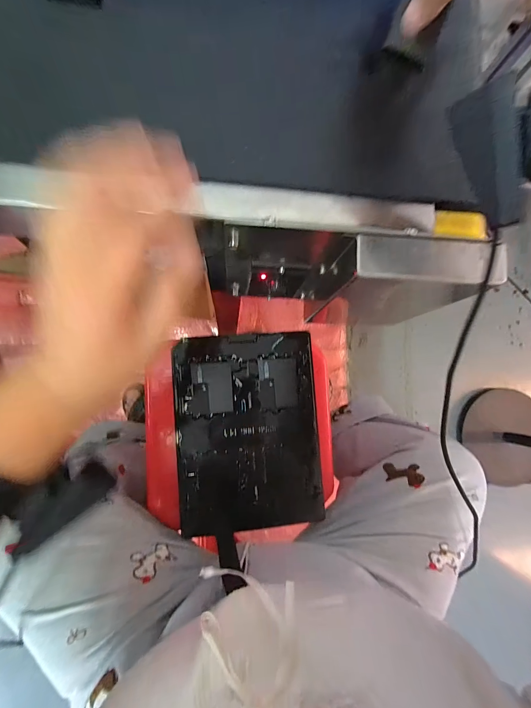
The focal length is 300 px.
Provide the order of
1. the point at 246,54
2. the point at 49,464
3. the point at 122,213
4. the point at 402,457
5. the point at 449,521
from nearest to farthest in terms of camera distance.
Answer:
the point at 122,213 → the point at 49,464 → the point at 246,54 → the point at 449,521 → the point at 402,457

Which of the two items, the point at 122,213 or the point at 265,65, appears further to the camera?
the point at 265,65

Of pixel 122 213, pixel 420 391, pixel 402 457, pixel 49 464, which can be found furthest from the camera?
pixel 420 391

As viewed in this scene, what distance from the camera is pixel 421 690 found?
13.3cm

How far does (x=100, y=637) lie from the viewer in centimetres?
30.9

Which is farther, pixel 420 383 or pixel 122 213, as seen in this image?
pixel 420 383

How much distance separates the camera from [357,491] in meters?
0.484

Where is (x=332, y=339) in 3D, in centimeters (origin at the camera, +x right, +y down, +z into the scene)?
(22.9, -4.4, 101.6)

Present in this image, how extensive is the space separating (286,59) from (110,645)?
2.066ft

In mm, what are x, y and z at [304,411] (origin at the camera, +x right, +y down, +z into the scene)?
(62, 93, 459)

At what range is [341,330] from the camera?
1.027 meters

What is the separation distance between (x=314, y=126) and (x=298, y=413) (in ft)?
1.176

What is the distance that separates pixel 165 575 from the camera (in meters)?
0.363

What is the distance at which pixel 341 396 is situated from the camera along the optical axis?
3.288 ft

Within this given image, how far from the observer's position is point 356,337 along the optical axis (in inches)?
40.88

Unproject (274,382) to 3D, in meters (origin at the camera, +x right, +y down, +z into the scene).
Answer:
(0.015, 0.046, 0.461)

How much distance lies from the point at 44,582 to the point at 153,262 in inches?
15.98

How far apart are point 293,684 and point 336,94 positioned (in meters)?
0.465

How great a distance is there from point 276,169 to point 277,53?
9.1cm

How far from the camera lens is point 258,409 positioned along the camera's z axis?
452 mm

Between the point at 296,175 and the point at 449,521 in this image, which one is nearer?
the point at 296,175

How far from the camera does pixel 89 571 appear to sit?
345 mm

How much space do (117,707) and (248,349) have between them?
0.369 m
